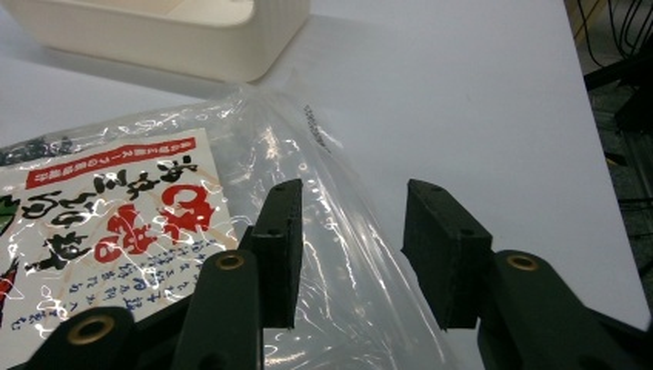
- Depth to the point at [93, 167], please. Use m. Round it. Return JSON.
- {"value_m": 0.17}
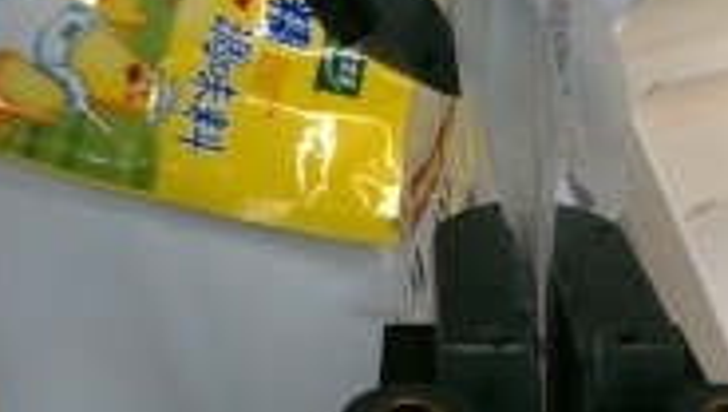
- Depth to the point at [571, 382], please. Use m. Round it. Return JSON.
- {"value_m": 0.08}
